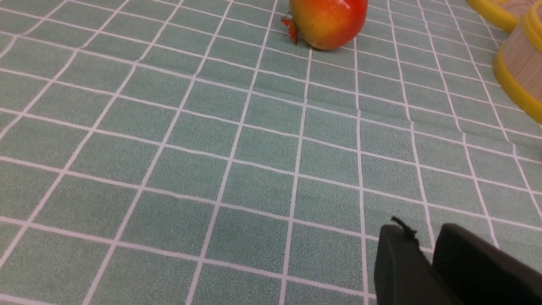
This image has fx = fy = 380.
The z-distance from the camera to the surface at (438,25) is 498mm.
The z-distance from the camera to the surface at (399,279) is 87mm.
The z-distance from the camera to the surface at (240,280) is 213mm.
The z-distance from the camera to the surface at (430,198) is 285mm.
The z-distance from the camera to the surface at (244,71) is 347mm.
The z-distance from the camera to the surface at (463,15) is 539mm.
